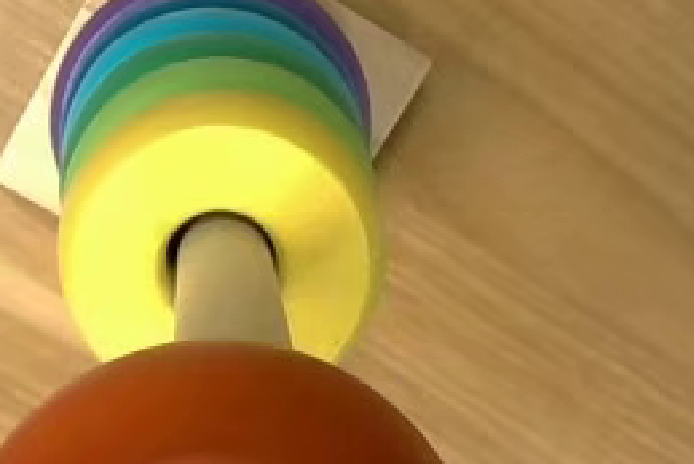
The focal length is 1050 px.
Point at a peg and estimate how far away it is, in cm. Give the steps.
Location: (226, 277)
Endpoints: (172, 281), (280, 281)
Size in the image = 280 - 172 = 108 px
Physical size ≈ 1.4 cm
Distance from the camera = focal length · physical size / size in the image = 1050 · 1.4 / 108 = 13.6 cm
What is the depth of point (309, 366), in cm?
8.6
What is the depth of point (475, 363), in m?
0.305
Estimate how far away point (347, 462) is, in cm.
7.8
